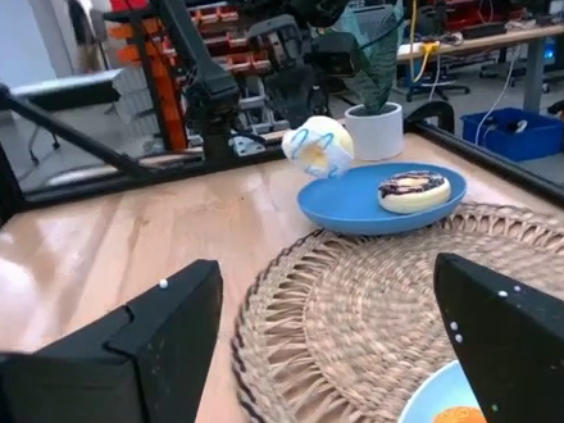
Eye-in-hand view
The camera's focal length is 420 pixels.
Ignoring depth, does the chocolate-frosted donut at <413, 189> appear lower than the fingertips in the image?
No.

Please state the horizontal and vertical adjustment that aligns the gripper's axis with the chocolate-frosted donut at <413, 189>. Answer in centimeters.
12.6 centimeters right; 9.8 centimeters down.

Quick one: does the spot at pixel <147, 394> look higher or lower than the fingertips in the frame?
Lower.

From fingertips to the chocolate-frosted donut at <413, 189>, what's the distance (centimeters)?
Around 38.0 centimeters.

